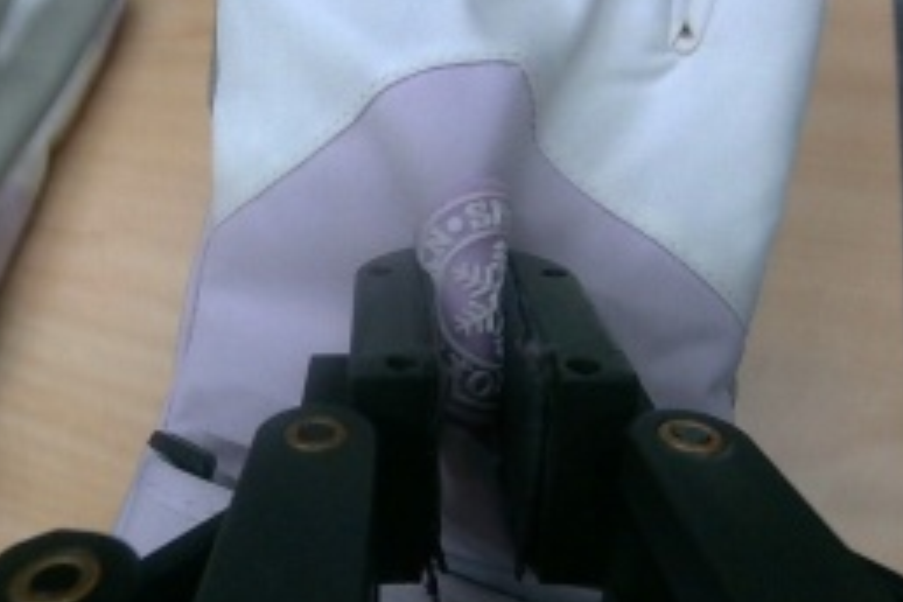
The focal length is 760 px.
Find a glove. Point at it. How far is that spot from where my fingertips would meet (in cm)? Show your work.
Where the fingertips would meet: at (444, 327), depth ≈ 11.2 cm
Glove: at (516, 33), depth ≈ 11.5 cm
Ahead = object depth − fingertip depth = 11.5 − 11.2 = 0.3 cm
Right of the fingertips ≈ 1.1 cm
Down from the fingertips ≈ -4.4 cm
Straight-line distance = √(ahead² + right² + down²) = √(0.3² + 1.1² + (-4.4)²) = 4.5 cm
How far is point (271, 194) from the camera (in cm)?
13.3
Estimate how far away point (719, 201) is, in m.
0.132
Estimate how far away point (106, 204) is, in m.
0.246
